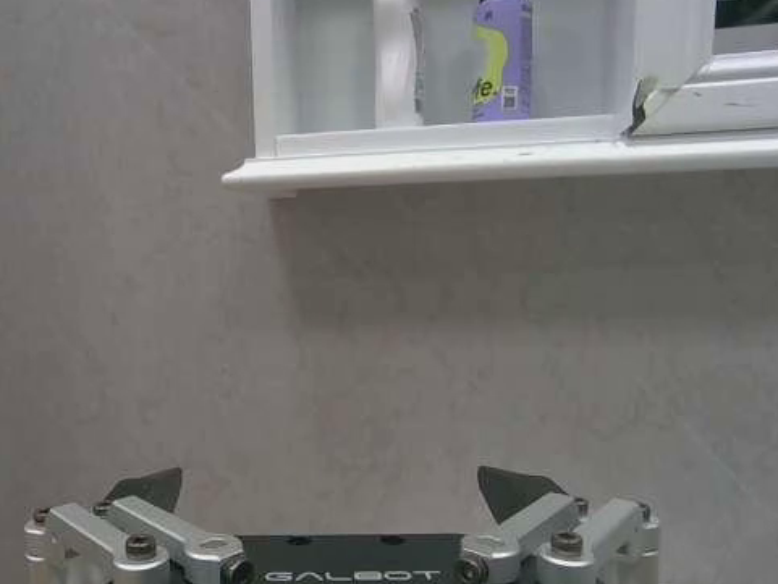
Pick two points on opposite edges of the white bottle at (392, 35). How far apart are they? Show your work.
Actual size ≈ 3.6 cm
Opposite edges: (376, 35), (421, 35)
Apparent size = 421 - 376 = 45 px
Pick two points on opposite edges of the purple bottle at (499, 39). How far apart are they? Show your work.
Actual size ≈ 3.7 cm
Opposite edges: (481, 39), (531, 39)
Apparent size = 531 - 481 = 50 px
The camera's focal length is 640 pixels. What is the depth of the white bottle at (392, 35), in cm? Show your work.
Distance from the camera = focal length * actual size / apparent size = 640 * 3.6 / 45 = 51.2 cm
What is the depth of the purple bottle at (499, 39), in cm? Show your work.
Distance from the camera = focal length * actual size / apparent size = 640 * 3.7 / 50 = 47.4 cm
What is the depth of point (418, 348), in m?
0.594
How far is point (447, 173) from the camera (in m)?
0.460
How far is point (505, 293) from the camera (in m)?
0.568
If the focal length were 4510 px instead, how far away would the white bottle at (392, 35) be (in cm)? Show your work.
Distance from the camera = focal length * actual size / apparent size = 4510 * 3.6 / 45 = 360.8 cm
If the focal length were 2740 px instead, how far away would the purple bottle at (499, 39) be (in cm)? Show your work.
Distance from the camera = focal length * actual size / apparent size = 2740 * 3.7 / 50 = 202.8 cm
